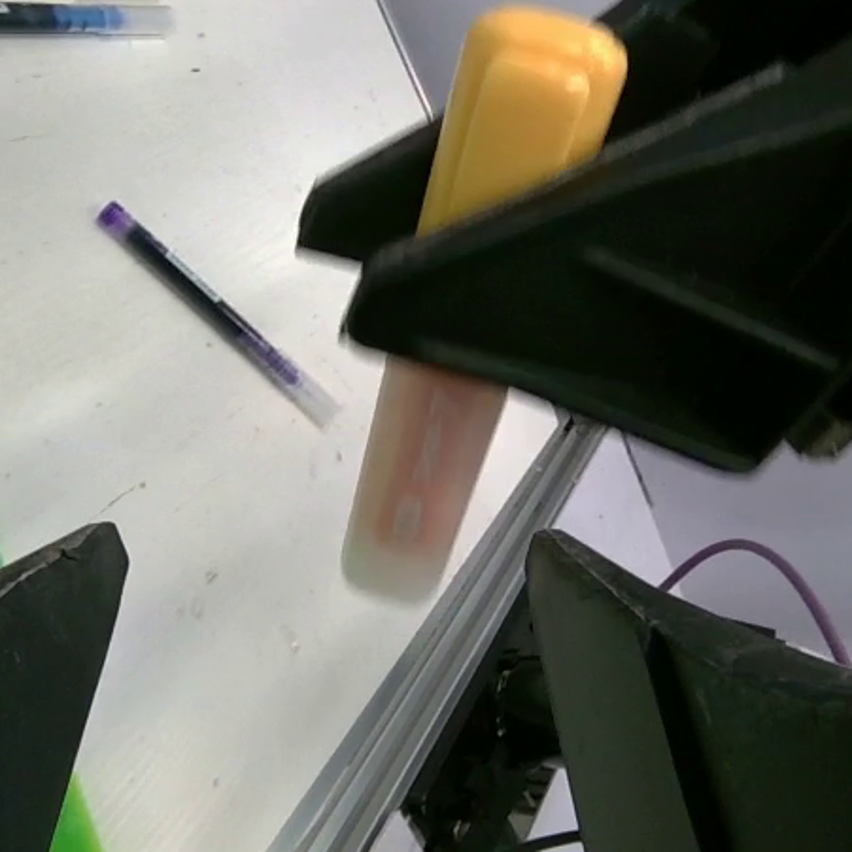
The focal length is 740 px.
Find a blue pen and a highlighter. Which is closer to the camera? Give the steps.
Blue pen: at (118, 221), depth ≈ 29.7 cm
Highlighter: at (541, 74), depth ≈ 10.0 cm
Comparison: 10.0 < 29.7
Closer to the camera: highlighter
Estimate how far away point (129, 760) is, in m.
0.268
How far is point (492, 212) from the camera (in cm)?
10.5
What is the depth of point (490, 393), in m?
0.129
